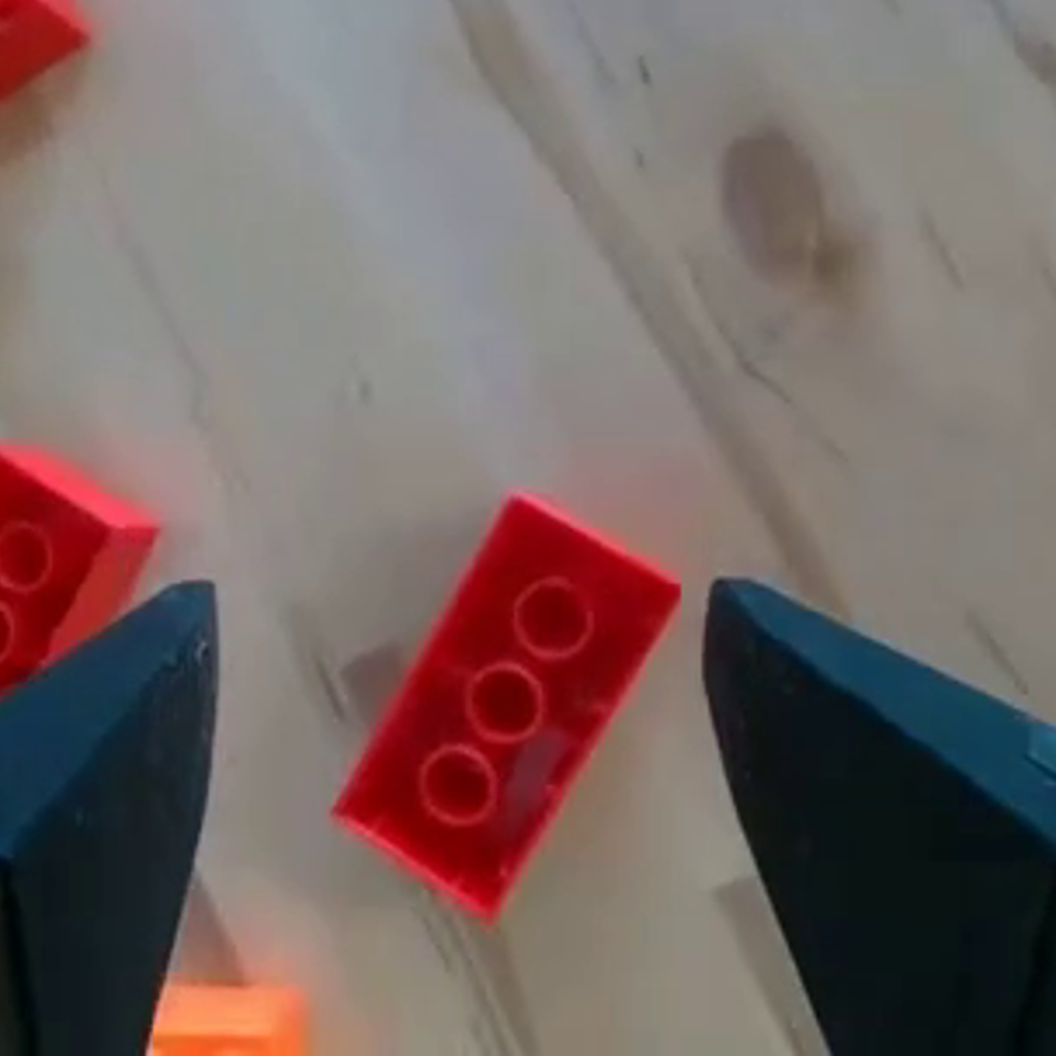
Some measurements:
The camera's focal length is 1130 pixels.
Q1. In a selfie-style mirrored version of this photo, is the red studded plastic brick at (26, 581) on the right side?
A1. yes

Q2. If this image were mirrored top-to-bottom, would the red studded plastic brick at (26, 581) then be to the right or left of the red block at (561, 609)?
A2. left

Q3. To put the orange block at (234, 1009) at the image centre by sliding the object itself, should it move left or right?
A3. right

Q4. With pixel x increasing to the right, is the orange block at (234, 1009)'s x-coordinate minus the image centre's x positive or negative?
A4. negative

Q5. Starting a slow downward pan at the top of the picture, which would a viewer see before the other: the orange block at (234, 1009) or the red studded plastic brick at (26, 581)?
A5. the red studded plastic brick

